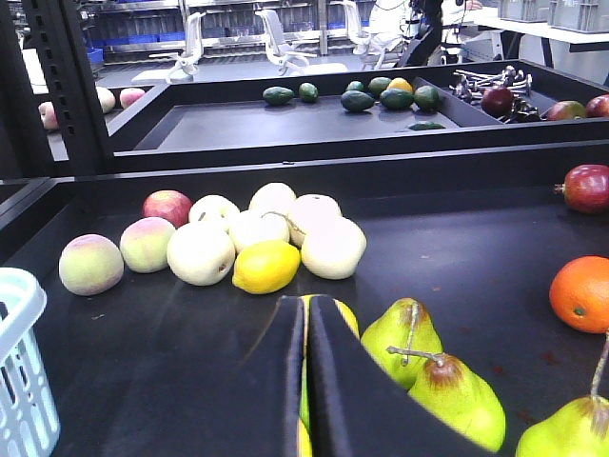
Assess if the spot at pixel (30, 357) is at a larger distance from the camera than the lemon @ (266, 267). Write 1 for yes and 0 for no.
0
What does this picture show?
A dark gripper reaches over a black tray-like surface with pears, peaches, lemons and other fruit on it, with another black surface and white chairs behind.
The spot at pixel (464, 385) closer than the spot at pixel (194, 274)? Write 1 for yes and 0 for no.
1
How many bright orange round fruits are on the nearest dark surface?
There is one bright orange round fruit.
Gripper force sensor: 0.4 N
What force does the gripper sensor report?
0.4 N
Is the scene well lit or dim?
The scene is well lit, and the fruit is easy to see.
Tell me how far into the scene the dark worktop @ (457, 257) sits, measured from the camera. Answer in a sentence.
The z-distance from the camera to the dark worktop @ (457, 257) is 65.2 cm.
